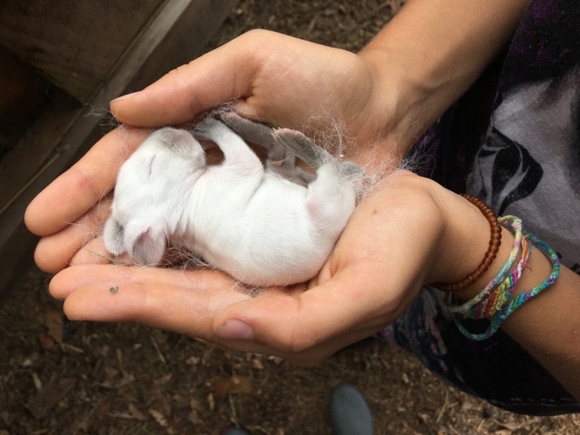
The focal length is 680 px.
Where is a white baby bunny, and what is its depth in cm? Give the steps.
Location: (233, 202)
Edge pixels: (114, 195), (353, 209)
Size in the image = √((353 - 114)² + (209 - 195)²) = 239 px
Physical size ≈ 10.4 cm
Distance = focal length × physical size / size in the image = 680 × 10.4 / 239 = 29.6 cm
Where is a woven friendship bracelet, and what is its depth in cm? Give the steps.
Location: (517, 299)
Edge pixels: (472, 338), (555, 254)
Size in the image = √((555 - 472)² + (338 - 254)²) = 118 px
Physical size ≈ 4.6 cm
Distance = focal length × physical size / size in the image = 680 × 4.6 / 118 = 26.5 cm
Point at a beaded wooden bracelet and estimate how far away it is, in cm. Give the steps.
Location: (488, 254)
Edge pixels: (458, 291), (493, 211)
Size in the image = √((493 - 458)² + (291 - 211)²) = 87 px
Physical size ≈ 3.4 cm
Distance = focal length × physical size / size in the image = 680 × 3.4 / 87 = 26.6 cm
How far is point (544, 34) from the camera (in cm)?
26.6
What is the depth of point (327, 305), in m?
0.23
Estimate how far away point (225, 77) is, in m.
0.29
